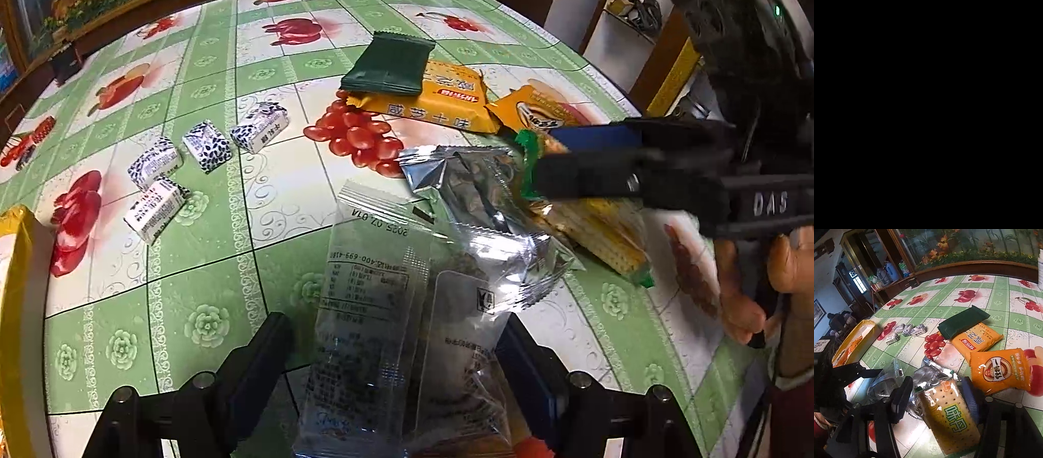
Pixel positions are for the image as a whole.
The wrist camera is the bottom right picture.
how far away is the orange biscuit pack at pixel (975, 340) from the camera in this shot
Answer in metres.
About 0.159 metres from the camera.
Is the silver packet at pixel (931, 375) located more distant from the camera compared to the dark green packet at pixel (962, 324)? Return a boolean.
False
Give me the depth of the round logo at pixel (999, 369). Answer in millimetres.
Around 115 millimetres.
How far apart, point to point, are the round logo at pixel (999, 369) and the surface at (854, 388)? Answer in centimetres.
It comes to 32.7 centimetres.
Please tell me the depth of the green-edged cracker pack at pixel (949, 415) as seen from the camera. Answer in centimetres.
Approximately 8.8 centimetres.
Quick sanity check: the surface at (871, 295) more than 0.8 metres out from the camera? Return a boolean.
True
